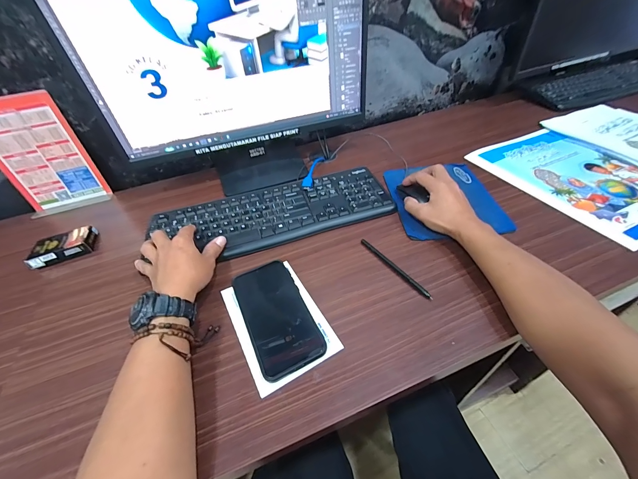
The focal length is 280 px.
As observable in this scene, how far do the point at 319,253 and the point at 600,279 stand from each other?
1.442ft

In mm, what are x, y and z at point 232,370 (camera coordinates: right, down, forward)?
(-102, 154, 325)

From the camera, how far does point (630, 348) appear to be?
0.243m

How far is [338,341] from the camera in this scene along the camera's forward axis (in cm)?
33.9

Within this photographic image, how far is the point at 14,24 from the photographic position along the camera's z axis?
0.446 m

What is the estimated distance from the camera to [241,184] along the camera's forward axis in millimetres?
597

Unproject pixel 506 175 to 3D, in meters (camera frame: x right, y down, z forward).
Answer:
(0.376, -0.128, 0.554)

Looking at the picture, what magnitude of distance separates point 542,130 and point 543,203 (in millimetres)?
302

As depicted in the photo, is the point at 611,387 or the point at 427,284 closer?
the point at 611,387

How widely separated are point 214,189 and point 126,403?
1.542 ft

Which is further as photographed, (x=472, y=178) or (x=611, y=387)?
(x=472, y=178)

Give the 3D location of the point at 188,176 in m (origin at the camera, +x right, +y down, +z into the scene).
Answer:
(-0.318, -0.154, 0.672)

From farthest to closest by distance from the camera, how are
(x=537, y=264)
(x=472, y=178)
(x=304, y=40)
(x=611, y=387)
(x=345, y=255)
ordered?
(x=472, y=178), (x=304, y=40), (x=345, y=255), (x=537, y=264), (x=611, y=387)

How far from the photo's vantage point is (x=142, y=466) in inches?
8.52

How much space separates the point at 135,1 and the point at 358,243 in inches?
19.23

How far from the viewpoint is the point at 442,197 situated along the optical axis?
1.404ft

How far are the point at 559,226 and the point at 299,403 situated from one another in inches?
19.15

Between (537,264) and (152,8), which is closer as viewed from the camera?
(537,264)

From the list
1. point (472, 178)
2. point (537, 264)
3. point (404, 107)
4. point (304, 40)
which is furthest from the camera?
point (404, 107)

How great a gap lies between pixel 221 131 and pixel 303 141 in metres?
0.251

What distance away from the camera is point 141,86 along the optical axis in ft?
1.529

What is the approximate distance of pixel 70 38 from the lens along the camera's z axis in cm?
40.7

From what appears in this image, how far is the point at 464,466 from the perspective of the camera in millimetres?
433
